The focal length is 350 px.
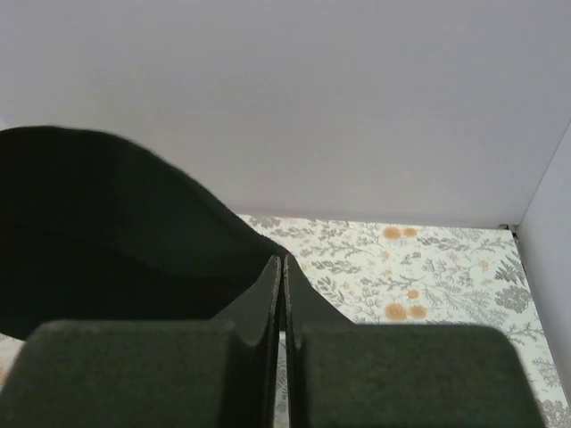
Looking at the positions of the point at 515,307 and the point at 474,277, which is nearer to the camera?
the point at 515,307

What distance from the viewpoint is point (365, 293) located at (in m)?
0.687

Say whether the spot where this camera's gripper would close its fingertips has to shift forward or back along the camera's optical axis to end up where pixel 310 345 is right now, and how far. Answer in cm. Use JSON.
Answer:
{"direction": "back", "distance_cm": 11.6}

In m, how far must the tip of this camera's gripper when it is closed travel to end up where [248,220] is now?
0.735

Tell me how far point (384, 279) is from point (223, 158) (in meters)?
0.442

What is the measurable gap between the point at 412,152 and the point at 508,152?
0.569 ft

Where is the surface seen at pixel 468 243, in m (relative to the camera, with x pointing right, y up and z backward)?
(0.390, -0.055, -0.742)

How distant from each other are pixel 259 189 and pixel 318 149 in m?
0.188

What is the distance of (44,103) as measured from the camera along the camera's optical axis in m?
0.793

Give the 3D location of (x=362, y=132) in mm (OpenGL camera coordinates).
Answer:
(151, 168, -688)

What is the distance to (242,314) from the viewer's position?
85mm

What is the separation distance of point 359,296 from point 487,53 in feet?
1.544

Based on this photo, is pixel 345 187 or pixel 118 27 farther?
pixel 345 187

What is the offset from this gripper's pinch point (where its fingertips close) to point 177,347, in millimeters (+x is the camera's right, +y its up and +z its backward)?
(-9, 7, 116)

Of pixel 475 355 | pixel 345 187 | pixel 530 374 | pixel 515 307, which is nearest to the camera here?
pixel 475 355

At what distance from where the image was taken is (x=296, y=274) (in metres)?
0.119

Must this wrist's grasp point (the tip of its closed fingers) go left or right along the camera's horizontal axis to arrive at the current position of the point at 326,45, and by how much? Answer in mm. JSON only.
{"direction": "right", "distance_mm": 70}

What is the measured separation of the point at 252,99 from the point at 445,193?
1.471 ft

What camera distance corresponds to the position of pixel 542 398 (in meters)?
0.520

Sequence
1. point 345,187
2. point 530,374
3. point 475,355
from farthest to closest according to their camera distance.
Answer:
point 345,187 > point 530,374 > point 475,355

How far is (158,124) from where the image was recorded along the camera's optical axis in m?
0.779

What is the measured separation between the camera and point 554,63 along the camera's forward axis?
54.0 cm

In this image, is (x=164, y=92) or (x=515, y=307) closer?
(x=515, y=307)

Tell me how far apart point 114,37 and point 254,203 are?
0.454 m

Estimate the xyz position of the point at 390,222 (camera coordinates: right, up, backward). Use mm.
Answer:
(247, -11, -830)

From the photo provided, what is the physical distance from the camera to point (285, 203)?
0.861 meters

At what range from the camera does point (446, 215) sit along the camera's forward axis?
2.567 ft
